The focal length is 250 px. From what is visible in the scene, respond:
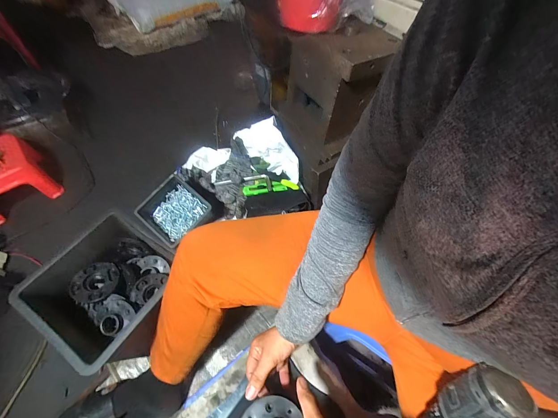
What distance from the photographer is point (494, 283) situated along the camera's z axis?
0.570 ft

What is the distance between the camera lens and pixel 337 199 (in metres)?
0.350

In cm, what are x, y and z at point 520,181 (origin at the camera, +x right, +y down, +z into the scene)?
(14.6, -1.7, 15.2)

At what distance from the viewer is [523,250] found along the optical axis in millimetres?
172

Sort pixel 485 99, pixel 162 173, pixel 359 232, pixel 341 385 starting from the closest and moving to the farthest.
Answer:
1. pixel 485 99
2. pixel 359 232
3. pixel 341 385
4. pixel 162 173

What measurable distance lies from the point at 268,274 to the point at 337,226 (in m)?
0.149

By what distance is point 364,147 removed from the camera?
0.875 feet

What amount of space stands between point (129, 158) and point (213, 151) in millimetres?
1037

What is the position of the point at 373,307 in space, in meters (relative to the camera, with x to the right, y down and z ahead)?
(0.159, 0.166, 0.421)

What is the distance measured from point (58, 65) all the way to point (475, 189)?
192.1 centimetres

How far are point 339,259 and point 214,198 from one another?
411mm

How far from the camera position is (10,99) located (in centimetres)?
98.0

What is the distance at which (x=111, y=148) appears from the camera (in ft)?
4.546

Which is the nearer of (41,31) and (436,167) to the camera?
(436,167)

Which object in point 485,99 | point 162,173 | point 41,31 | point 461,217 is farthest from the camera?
point 162,173

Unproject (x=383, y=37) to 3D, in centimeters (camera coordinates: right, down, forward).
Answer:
(23.6, -38.8, 56.8)

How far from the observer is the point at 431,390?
0.353 meters

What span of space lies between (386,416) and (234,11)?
2769mm

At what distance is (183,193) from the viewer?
615 millimetres

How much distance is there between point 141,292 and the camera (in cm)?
59.4

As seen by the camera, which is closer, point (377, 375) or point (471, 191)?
point (471, 191)

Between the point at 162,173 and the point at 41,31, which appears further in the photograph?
the point at 162,173

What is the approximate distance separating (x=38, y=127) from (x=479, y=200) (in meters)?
1.427
